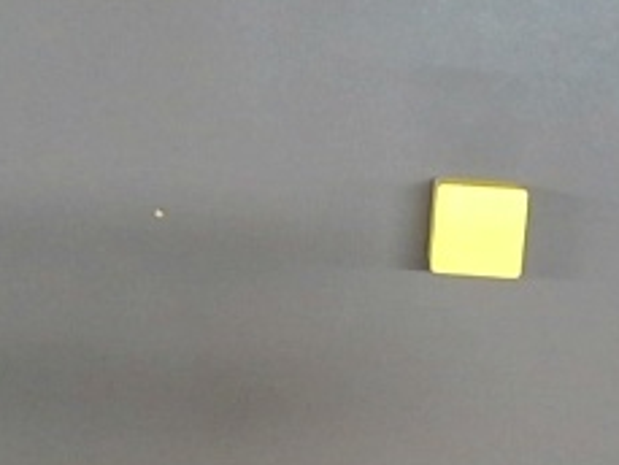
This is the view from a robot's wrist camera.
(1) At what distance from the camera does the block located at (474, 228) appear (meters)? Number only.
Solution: 0.570
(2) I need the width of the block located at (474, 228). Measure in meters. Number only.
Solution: 0.051
